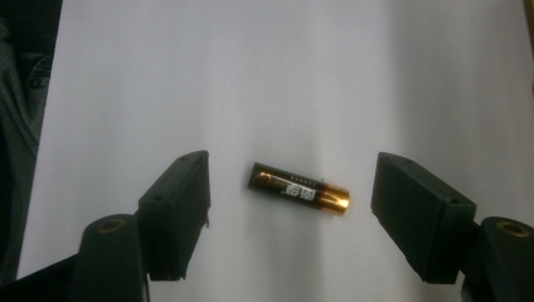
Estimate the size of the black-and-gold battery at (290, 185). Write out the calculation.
Actual size ≈ 4.9 cm
Opposite edges: (250, 174), (348, 203)
Apparent size = √((348 - 250)² + (203 - 174)²) = 102 px
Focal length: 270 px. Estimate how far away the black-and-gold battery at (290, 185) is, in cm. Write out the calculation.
Depth = focal length × actual size / apparent size = 270 × 4.9 / 102 = 13.0 cm
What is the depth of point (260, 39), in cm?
15.2
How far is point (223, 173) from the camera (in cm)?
13.9
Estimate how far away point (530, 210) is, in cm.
14.9
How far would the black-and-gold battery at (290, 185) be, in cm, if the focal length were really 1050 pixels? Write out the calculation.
Depth = focal length × actual size / apparent size = 1050 × 4.9 / 102 = 50.4 cm
